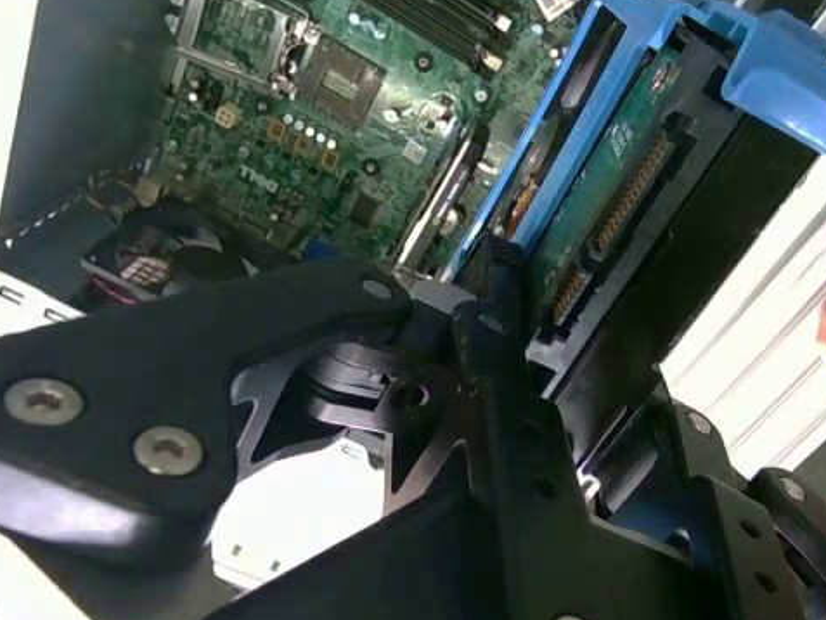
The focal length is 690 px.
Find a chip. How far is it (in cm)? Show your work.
Pixel: (340, 82)
Opposite edges: (309, 66), (373, 101)
Size in pixels = √((373 − 309)² + (101 − 66)²) = 73 px
Real size ≈ 4.2 cm
Depth = focal length × real size ÷ size in pixels = 690 × 4.2 ÷ 73 = 39.7 cm
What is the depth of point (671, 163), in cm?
11.2
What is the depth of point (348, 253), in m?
0.476
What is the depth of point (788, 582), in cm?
8.6
